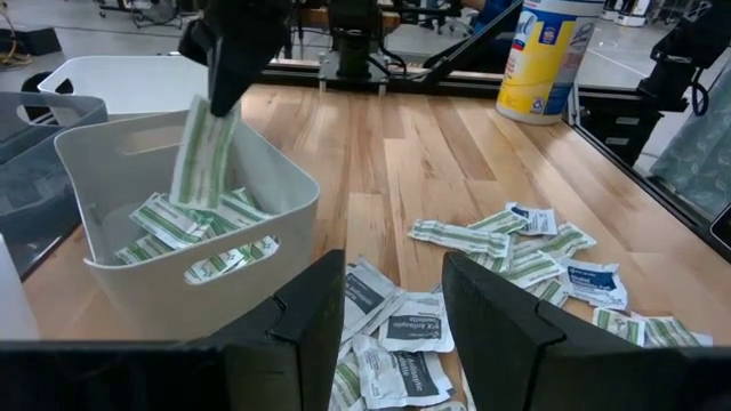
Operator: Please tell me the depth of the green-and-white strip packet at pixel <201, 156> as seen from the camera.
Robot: 30.1 cm
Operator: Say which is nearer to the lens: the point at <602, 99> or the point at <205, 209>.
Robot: the point at <205, 209>
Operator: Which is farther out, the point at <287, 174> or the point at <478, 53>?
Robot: the point at <478, 53>
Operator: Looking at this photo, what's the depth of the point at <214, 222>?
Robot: 29.7 cm
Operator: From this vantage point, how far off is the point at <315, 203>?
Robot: 24.0 cm
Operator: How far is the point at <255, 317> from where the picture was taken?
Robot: 6.5 cm
